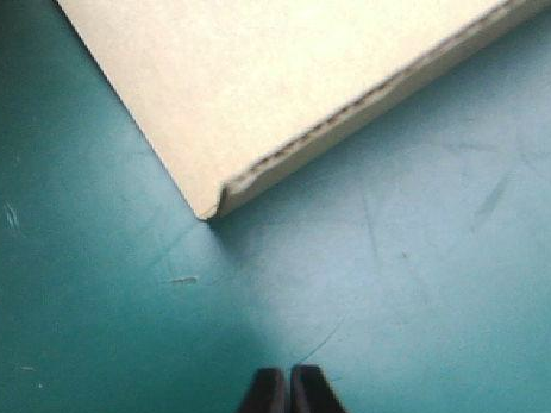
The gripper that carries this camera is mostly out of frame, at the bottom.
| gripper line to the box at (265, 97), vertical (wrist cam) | Up by 5 cm |
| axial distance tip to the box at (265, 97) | 8 cm |
